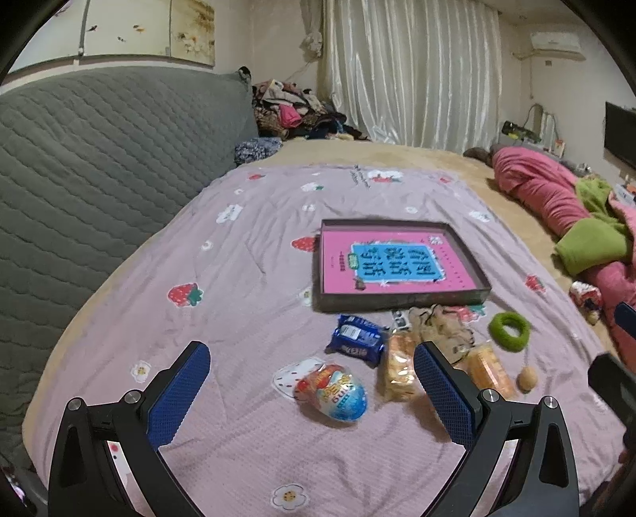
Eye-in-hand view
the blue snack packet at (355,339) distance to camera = 29.5 cm.
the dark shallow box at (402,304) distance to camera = 36.3 cm.
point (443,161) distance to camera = 115.7 cm.
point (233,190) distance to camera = 73.2 cm.
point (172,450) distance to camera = 18.4 cm.
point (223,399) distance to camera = 24.7 cm.
